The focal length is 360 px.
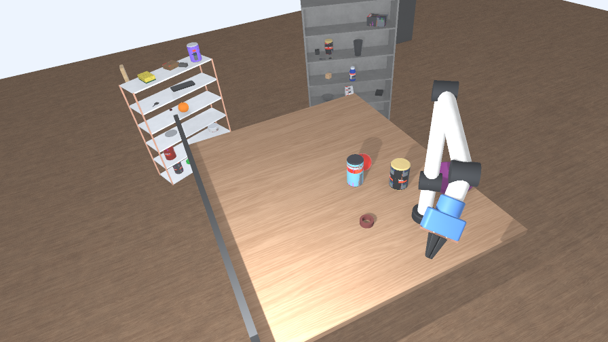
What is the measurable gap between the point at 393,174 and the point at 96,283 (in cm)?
172.6

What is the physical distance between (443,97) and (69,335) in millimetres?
2004

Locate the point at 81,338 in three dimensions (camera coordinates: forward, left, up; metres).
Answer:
(1.756, 1.088, -0.819)

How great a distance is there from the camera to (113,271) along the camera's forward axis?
2049 mm

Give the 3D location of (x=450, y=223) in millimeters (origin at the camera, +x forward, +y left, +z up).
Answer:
(911, -372, -133)

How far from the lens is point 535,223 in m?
2.055

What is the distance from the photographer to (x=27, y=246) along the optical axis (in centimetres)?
224.7

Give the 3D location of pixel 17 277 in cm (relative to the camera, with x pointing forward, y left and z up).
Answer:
(206.9, 164.5, -61.5)

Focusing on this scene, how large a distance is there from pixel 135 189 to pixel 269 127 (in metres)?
1.316

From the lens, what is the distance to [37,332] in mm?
1799

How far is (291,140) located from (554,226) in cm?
157.0

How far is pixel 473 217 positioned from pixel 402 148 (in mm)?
459

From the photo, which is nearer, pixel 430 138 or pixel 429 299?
pixel 430 138

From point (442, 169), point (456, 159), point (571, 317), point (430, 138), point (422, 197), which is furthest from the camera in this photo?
point (571, 317)

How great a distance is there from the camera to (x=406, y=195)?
1394 millimetres

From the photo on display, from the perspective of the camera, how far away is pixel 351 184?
1.447m

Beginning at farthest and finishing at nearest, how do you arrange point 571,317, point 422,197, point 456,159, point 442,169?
point 571,317 → point 442,169 → point 422,197 → point 456,159

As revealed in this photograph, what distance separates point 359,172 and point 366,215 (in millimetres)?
184

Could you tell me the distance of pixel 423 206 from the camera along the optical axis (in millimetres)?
1239

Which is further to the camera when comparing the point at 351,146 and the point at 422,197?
the point at 351,146

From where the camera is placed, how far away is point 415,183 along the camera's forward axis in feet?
4.721

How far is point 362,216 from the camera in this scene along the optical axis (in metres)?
1.303

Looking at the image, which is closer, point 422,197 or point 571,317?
point 422,197
